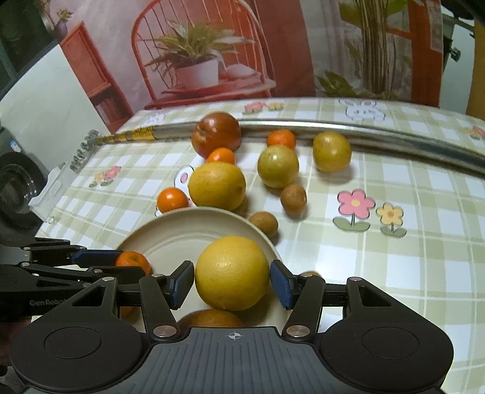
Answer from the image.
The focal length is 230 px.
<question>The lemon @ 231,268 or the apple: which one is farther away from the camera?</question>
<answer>The apple.</answer>
